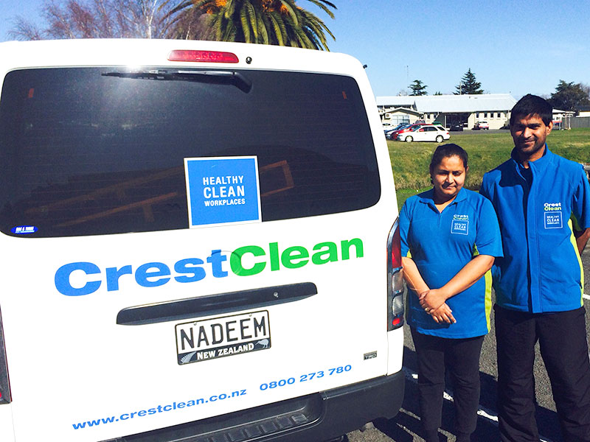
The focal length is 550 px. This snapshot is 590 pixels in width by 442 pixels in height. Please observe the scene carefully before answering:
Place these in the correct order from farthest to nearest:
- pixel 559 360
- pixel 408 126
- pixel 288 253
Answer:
pixel 408 126 → pixel 559 360 → pixel 288 253

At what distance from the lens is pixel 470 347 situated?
298cm

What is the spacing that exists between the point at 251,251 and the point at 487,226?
135 cm

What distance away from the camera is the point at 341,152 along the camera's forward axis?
252 cm

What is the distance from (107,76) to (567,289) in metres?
2.42

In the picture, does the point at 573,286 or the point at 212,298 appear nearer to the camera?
the point at 212,298

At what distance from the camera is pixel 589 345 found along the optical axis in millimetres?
4500

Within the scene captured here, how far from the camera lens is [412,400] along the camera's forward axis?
12.7 ft

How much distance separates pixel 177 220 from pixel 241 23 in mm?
22765

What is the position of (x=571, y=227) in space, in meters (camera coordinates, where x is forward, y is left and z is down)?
(2.92, -1.47, 0.03)

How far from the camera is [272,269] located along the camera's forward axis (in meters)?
2.33

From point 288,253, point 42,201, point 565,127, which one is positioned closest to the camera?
point 42,201

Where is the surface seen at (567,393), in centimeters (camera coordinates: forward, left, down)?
(287, -142, 90)

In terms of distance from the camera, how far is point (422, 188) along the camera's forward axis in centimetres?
1903

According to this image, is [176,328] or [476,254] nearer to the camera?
[176,328]

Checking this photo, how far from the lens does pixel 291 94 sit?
242 cm

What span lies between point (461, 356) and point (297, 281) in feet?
3.86

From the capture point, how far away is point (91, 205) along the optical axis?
6.74 ft

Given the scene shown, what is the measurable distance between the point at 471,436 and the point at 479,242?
49.9 inches

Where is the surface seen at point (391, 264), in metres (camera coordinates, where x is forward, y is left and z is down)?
(2.64, -0.46, 0.21)

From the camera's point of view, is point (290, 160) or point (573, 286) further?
point (573, 286)

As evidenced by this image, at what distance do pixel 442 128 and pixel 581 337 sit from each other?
4382cm

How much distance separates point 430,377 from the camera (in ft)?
10.1
